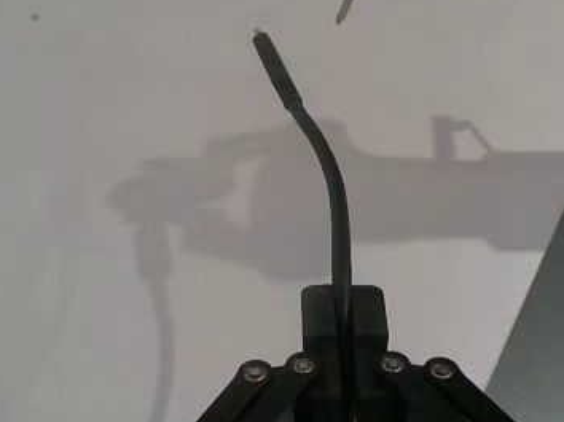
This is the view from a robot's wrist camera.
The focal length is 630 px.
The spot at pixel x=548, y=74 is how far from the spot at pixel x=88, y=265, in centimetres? Around 28.8cm, point to point.
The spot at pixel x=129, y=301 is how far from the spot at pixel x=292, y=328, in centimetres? Around 7.7cm, point to point.
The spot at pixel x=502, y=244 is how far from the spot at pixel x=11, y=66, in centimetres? Around 30.3cm, point to point.
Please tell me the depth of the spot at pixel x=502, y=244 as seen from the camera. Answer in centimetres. That's 30.9cm.
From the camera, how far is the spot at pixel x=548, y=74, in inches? 15.0in, roughly.
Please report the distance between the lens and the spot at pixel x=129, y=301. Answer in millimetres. 296mm or so.
